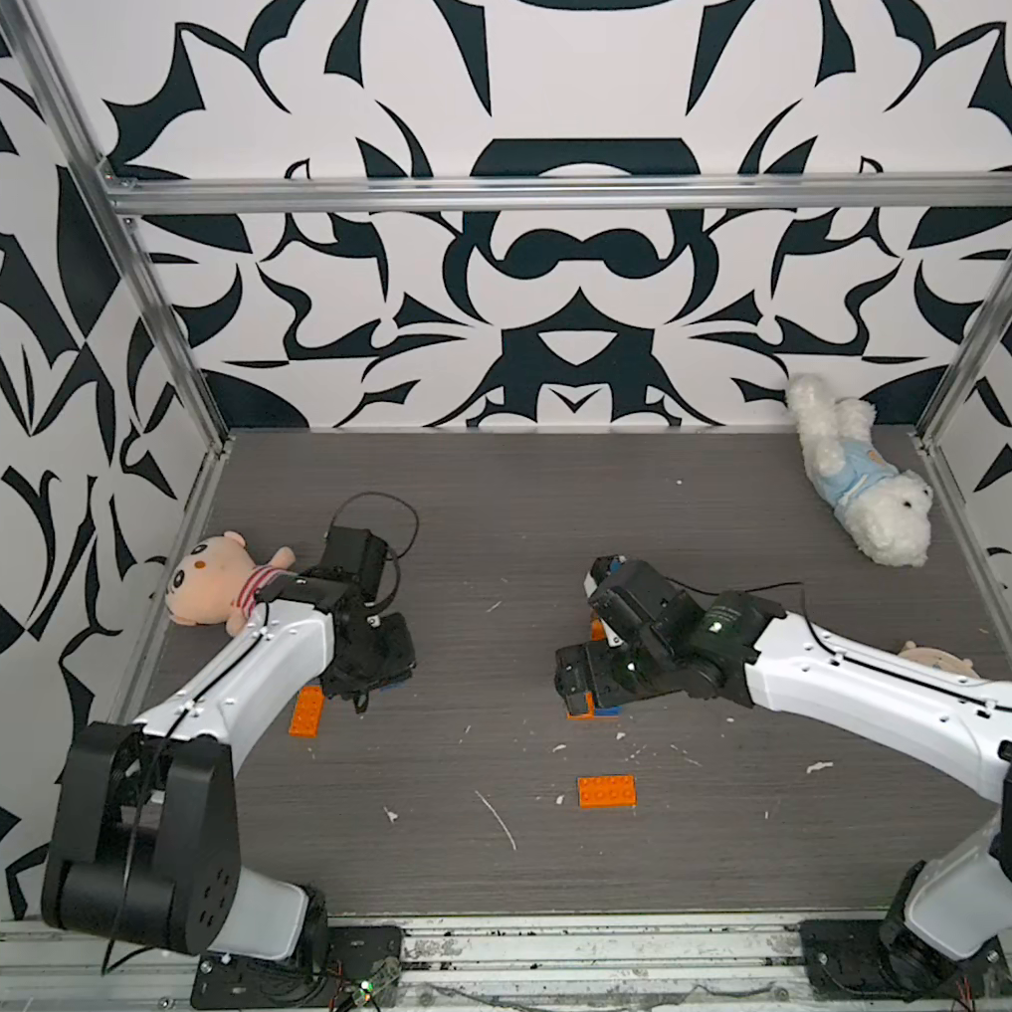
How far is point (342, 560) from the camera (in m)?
0.72
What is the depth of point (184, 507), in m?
1.19
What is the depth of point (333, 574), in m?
0.72
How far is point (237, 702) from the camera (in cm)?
50.1
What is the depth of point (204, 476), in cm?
124.0
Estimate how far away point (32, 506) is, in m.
0.84
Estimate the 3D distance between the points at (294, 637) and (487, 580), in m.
0.48
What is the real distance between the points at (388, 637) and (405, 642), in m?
0.02
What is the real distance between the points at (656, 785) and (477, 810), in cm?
20.8
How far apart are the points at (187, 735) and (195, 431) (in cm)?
88.8
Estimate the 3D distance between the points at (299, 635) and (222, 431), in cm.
78.9
